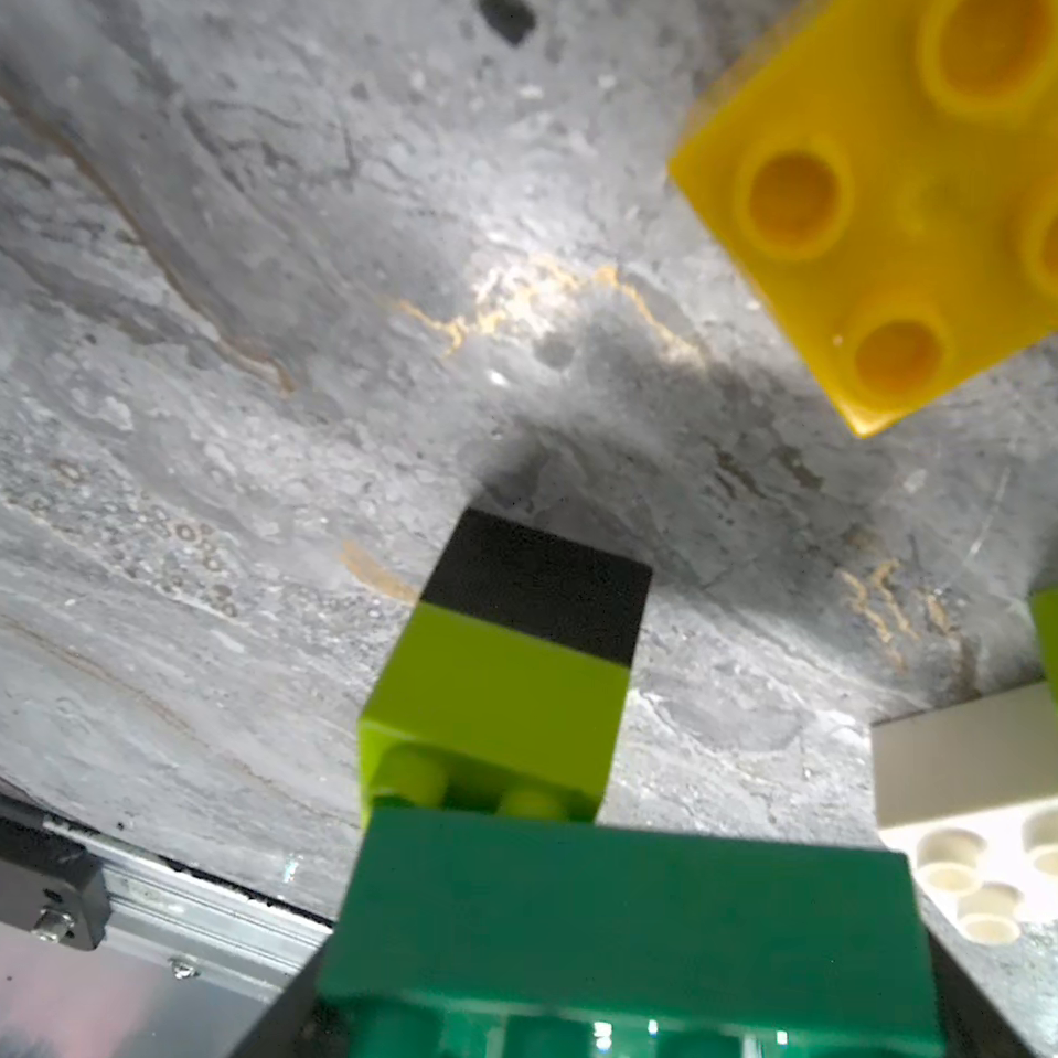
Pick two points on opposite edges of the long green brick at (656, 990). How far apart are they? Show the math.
True size ≈ 5.9 cm
Edge pixels: (325, 960), (937, 1017)
Size in pixels = sqrt((937 - 325)^2 + (1017 - 960)^2) = 615 px
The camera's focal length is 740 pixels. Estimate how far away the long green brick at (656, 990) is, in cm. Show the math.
Depth = focal length * true size / size in pixels = 740 * 5.9 / 615 = 7.1 cm
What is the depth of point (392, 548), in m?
0.122
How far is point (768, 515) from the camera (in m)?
0.105
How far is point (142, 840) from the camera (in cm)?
22.0
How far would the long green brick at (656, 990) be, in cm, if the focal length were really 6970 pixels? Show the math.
Depth = focal length * true size / size in pixels = 6970 * 5.9 / 615 = 66.9 cm
